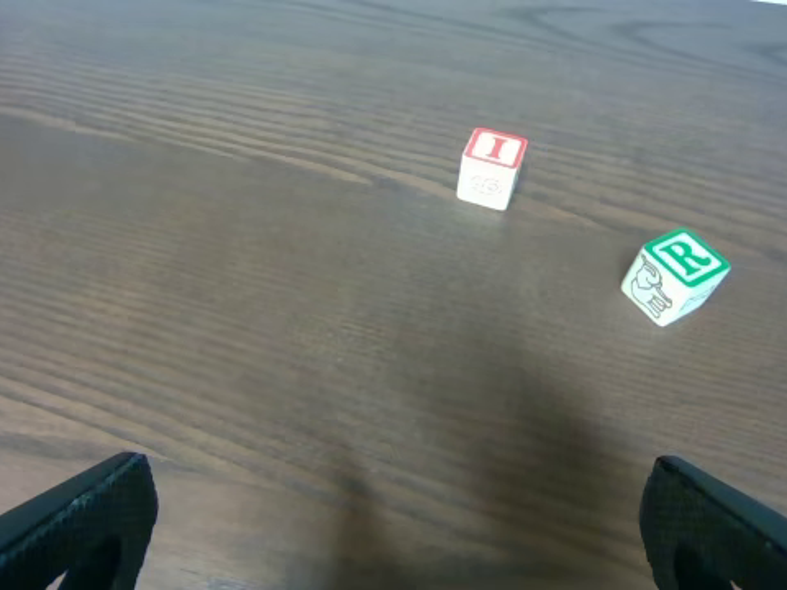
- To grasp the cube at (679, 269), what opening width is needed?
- roughly 3.6 centimetres
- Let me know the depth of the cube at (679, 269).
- It's roughly 24.1 centimetres from the lens.
